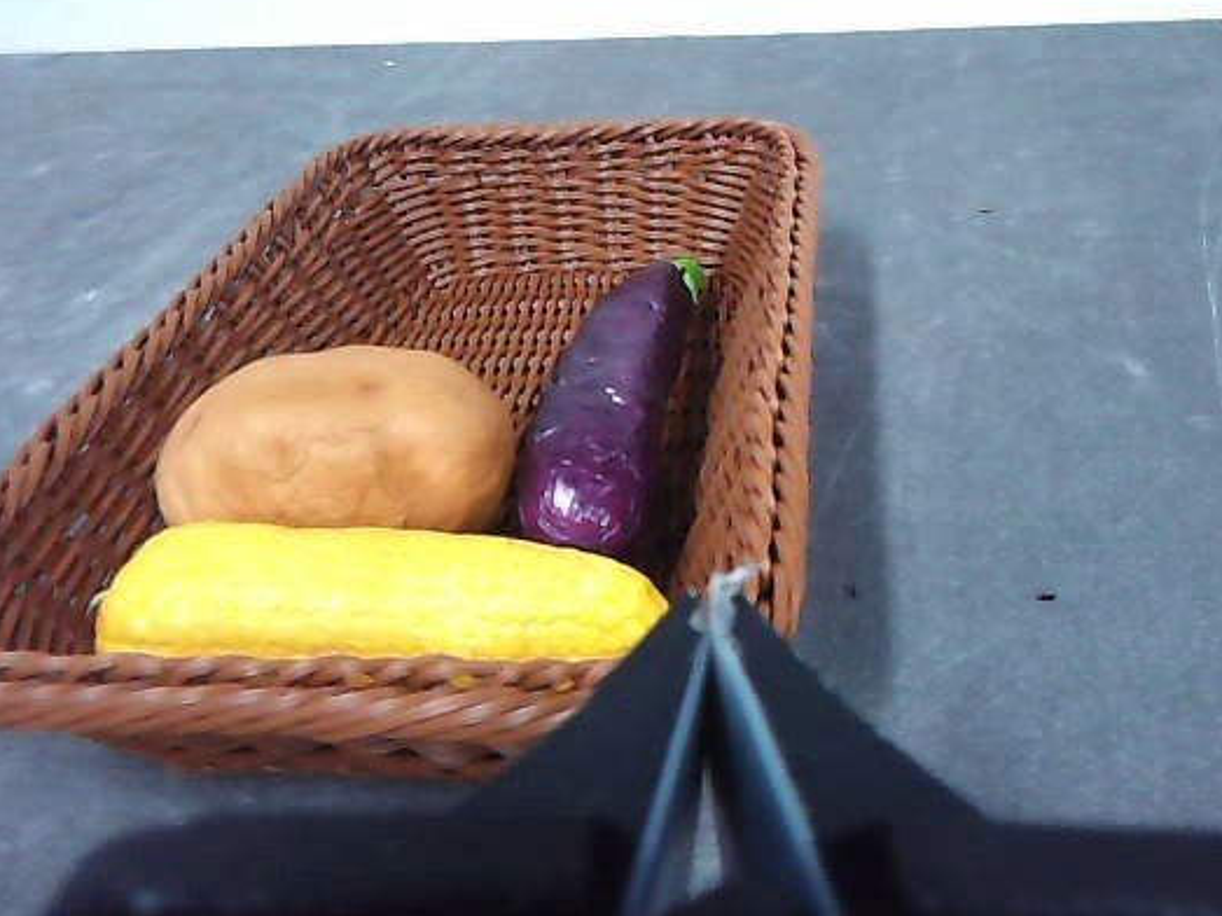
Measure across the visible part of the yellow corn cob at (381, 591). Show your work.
Actual size ≈ 12.2 cm
Opposite edges: (106, 589), (660, 595)
Size in pixels = √((660 - 106)² + (595 - 589)²) = 554 px
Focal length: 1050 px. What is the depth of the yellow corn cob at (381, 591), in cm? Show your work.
Depth = focal length · actual size / size in pixels = 1050 · 12.2 / 554 = 23.1 cm
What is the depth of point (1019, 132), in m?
0.540
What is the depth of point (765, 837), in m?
0.092
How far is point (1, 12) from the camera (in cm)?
75.5
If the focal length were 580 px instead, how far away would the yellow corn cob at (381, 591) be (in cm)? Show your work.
Depth = focal length · actual size / size in pixels = 580 · 12.2 / 554 = 12.8 cm
